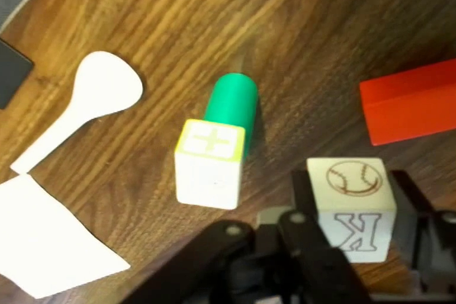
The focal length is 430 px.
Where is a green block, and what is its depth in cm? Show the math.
Location: (233, 98)
Edge pixels: (207, 106), (256, 119)
Apparent size = √((256 - 207)² + (119 - 106)²) = 51 px
Real size ≈ 2.8 cm
Depth = focal length · real size / apparent size = 430 · 2.8 / 51 = 23.6 cm
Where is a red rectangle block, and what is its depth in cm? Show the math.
Location: (419, 102)
Edge pixels: (414, 69), (428, 135)
Apparent size = √((428 - 414)² + (135 - 69)²) = 67 px
Real size ≈ 3.9 cm
Depth = focal length · real size / apparent size = 430 · 3.9 / 67 = 25.0 cm
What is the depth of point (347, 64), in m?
0.256
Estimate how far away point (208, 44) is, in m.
0.255
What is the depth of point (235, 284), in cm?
11.6
